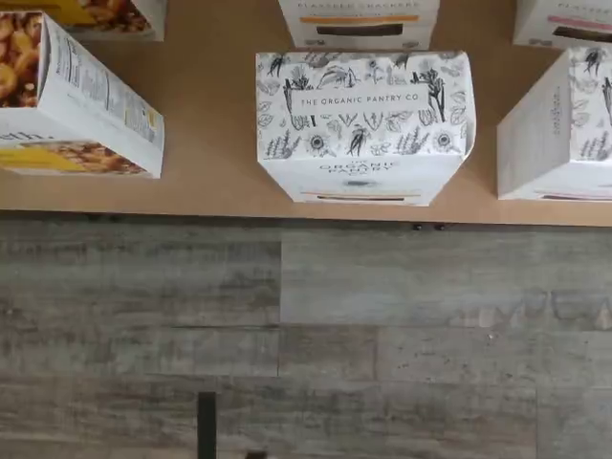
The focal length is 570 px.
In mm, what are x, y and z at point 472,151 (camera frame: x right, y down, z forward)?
(138, -77, 502)

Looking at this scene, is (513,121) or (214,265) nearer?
(513,121)

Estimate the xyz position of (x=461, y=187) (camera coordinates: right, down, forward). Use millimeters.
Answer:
(128, -45, 501)

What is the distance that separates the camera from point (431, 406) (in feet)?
1.83

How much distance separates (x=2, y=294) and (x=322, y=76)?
1.504ft

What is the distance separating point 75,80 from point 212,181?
176mm

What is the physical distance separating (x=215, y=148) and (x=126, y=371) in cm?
24.7

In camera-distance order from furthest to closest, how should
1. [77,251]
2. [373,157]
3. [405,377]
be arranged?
1. [77,251]
2. [405,377]
3. [373,157]

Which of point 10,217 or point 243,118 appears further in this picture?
point 10,217

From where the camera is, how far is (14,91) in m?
0.33

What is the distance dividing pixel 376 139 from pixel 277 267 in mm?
282

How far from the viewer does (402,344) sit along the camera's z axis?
565 mm

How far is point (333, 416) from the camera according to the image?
22.24 inches

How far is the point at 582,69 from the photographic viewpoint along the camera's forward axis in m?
0.32

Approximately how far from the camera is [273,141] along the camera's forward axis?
0.33 meters

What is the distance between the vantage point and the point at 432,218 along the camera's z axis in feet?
1.65

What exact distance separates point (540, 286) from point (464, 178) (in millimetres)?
143

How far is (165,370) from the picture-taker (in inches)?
22.99

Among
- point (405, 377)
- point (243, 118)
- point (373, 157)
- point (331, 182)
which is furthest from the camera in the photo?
point (405, 377)

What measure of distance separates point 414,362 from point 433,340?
28 mm

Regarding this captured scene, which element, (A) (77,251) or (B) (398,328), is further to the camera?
(A) (77,251)

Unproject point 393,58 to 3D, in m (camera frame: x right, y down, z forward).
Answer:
(0.044, -0.100, 0.321)

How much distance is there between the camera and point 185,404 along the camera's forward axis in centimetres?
57.9
